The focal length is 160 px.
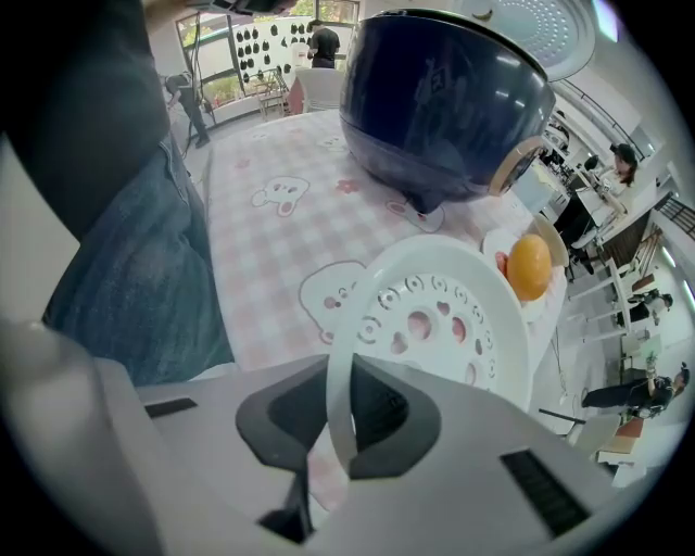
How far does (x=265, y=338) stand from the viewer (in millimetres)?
145

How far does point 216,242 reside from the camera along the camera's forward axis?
18.3cm

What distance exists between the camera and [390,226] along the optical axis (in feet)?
0.678

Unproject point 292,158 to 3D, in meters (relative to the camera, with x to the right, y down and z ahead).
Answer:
(-0.102, -0.221, 0.262)

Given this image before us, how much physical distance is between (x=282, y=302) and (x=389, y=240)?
0.471 ft

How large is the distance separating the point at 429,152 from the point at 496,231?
0.189m

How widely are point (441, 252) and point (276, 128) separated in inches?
19.43

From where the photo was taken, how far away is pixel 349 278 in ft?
0.575

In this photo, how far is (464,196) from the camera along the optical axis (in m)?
0.176

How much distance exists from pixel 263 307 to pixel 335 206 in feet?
0.515

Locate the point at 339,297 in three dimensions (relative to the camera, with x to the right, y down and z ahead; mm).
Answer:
(-7, 23, 167)

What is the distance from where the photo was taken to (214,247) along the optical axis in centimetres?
18.0

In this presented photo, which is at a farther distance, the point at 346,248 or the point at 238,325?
the point at 346,248

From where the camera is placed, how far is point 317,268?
0.584ft

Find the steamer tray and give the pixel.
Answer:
(434,325)

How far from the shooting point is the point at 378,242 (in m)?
0.196

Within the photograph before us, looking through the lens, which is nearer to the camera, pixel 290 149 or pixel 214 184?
pixel 214 184

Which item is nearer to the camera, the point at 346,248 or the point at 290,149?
the point at 346,248
